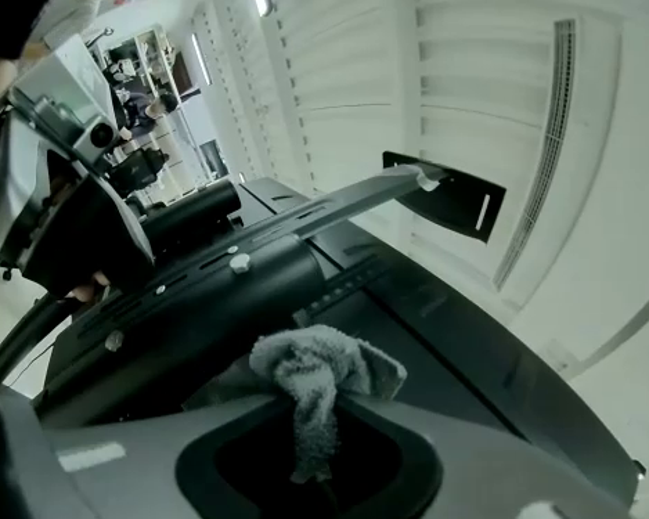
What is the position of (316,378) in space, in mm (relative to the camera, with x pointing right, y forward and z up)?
(-4, 86, -54)

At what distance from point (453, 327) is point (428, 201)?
0.264m

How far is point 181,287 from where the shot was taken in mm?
186

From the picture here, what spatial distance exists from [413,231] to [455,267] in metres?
0.506

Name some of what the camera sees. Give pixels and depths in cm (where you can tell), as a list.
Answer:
- cloth (323, 366): 9.1 cm
- black bracket (193, 289)

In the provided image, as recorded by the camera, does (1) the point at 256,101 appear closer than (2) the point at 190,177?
Yes

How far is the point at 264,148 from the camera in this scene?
12.346ft

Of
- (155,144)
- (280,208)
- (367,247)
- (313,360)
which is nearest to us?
(313,360)

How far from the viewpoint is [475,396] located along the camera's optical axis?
15.4 centimetres

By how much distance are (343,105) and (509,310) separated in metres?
2.217

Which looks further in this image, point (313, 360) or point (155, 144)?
point (155, 144)

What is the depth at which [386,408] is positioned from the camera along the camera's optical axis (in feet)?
0.227

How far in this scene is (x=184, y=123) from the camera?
3.742 metres

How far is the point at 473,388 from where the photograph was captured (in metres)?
0.161

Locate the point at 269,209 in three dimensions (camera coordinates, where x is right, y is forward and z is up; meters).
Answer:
(-0.136, 0.506, 0.125)

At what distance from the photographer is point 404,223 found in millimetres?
1787

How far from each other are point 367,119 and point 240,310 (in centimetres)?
204.6

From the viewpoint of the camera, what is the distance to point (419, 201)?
410 mm
